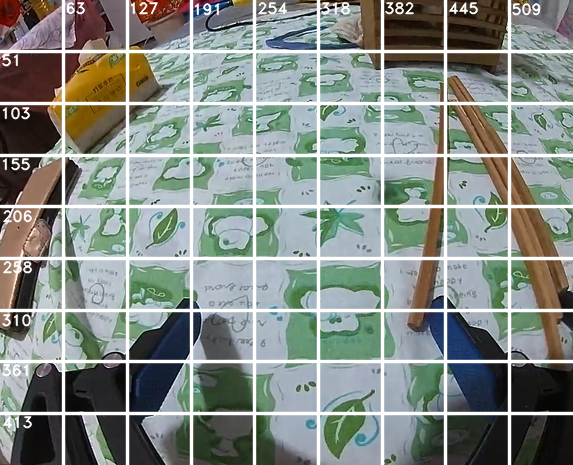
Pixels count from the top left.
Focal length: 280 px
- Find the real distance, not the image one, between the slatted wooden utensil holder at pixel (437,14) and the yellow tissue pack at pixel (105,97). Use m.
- 0.328m
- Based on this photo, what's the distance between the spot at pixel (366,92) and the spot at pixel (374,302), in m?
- 0.164m
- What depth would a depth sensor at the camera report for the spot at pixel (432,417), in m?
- 0.082m
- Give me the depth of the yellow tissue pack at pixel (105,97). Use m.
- 0.222m
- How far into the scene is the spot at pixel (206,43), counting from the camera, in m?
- 0.351m
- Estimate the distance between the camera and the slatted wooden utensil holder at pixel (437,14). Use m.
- 0.169m
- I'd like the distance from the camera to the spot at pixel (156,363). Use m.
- 0.077m
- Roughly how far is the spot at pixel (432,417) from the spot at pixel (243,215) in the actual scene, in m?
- 0.132m
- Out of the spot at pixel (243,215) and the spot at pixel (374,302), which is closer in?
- The spot at pixel (374,302)
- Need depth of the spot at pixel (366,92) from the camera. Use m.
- 0.197m
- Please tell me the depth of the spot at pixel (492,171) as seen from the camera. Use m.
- 0.135m
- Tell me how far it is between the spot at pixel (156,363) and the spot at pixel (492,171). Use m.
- 0.191m
